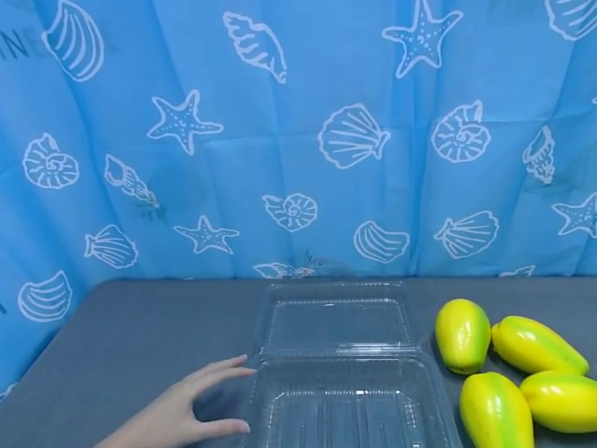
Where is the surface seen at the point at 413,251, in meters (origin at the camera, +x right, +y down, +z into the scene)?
(0.190, 0.051, 0.660)

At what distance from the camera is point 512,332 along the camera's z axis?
493mm

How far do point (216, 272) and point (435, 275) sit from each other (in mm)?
389

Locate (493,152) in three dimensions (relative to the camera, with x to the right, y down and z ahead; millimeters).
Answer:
(264, -108, 546)

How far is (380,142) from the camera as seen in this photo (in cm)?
56.5

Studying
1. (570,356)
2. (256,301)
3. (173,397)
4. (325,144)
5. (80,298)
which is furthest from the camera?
(80,298)

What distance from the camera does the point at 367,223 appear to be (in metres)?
0.64

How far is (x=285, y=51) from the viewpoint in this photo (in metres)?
0.51

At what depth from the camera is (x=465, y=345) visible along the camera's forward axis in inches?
19.27

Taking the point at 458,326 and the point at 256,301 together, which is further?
the point at 256,301

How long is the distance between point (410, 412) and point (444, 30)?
49.5cm

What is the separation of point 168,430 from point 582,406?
16.27 inches

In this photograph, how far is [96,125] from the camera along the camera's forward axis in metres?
0.60

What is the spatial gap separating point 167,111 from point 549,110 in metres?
0.49

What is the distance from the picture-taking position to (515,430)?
0.38 metres

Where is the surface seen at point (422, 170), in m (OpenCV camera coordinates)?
(0.180, -0.086, 0.587)

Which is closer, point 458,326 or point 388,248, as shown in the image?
point 458,326

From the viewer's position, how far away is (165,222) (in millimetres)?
684

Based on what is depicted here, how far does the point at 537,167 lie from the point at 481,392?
1.134ft

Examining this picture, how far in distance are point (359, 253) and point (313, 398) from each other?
0.891 ft

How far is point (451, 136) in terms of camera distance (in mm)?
549

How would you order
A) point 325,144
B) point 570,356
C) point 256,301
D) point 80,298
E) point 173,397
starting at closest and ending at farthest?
point 173,397 < point 570,356 < point 325,144 < point 256,301 < point 80,298

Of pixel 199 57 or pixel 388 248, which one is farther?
pixel 388 248
